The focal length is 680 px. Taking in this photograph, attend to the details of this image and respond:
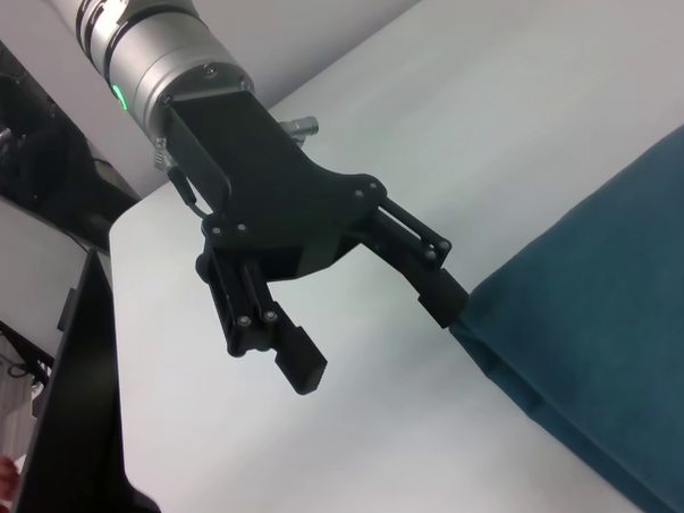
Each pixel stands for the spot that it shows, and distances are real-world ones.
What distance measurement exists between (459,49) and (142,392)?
41.0 cm

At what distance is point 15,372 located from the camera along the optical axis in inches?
66.41

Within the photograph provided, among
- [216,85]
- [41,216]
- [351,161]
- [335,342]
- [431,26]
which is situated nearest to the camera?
[216,85]

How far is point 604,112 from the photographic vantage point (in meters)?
0.46

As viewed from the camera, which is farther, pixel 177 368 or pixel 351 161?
pixel 351 161

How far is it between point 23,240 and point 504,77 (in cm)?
125.0

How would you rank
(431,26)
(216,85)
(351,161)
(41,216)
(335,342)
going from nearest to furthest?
1. (216,85)
2. (335,342)
3. (351,161)
4. (431,26)
5. (41,216)

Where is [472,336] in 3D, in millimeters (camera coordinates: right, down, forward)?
(72, 44, 380)

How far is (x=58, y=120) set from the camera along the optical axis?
1.37m

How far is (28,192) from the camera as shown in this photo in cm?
144.4

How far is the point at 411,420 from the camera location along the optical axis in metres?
0.37

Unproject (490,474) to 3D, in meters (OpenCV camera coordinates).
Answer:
(0.069, 0.102, 0.321)

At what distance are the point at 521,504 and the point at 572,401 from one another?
2.10 inches

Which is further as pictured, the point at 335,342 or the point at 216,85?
the point at 335,342

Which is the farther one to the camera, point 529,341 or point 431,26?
point 431,26

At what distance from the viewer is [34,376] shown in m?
1.62

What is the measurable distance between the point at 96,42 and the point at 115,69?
1.9 centimetres

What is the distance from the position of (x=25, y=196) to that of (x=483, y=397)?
1330 mm

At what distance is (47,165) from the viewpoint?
1.42 meters

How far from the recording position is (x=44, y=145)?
138.3 cm

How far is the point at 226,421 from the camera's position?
441mm

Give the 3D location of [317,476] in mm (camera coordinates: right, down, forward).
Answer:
(-13, 118, 371)

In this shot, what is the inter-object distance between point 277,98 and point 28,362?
3.677ft
